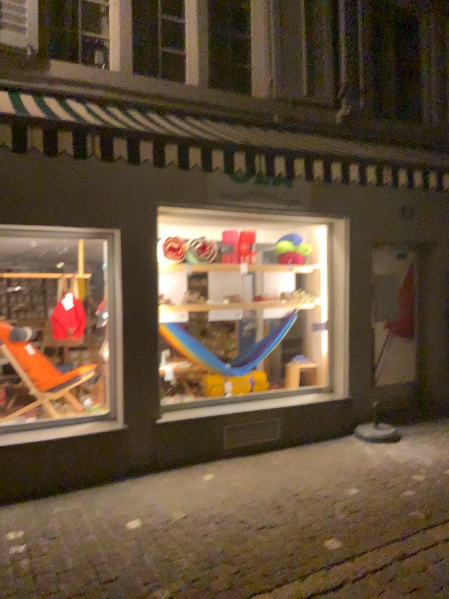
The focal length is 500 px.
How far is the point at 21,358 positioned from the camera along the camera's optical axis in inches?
174

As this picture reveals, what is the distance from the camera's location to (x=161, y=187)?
466 centimetres

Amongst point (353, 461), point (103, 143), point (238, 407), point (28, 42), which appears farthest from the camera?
point (238, 407)

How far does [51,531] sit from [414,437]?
11.1ft

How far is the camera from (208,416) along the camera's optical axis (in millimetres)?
4820

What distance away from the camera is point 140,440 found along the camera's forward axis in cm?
456

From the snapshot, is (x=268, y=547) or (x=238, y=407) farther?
(x=238, y=407)

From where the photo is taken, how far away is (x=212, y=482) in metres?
4.29

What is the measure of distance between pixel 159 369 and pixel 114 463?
0.90m

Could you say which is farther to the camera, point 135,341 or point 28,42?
point 135,341

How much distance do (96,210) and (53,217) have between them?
0.36 m

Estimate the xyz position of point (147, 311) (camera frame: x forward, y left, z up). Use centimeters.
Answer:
(473, 72, -17)

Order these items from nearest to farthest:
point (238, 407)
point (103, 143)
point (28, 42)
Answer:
point (103, 143)
point (28, 42)
point (238, 407)

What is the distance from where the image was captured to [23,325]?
175 inches

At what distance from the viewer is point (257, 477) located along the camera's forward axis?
172 inches

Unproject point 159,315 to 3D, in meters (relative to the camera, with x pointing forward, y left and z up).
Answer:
(4.62, 0.59, -0.21)

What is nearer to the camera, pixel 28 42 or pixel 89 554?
pixel 89 554

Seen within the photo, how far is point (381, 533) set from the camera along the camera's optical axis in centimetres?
343

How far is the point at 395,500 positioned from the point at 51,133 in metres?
3.58

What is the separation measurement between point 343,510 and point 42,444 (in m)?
2.45

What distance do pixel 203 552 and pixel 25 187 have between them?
3.09 metres

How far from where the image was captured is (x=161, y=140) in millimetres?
3355

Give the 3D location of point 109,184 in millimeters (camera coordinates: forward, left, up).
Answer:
(4449, 1004, 955)
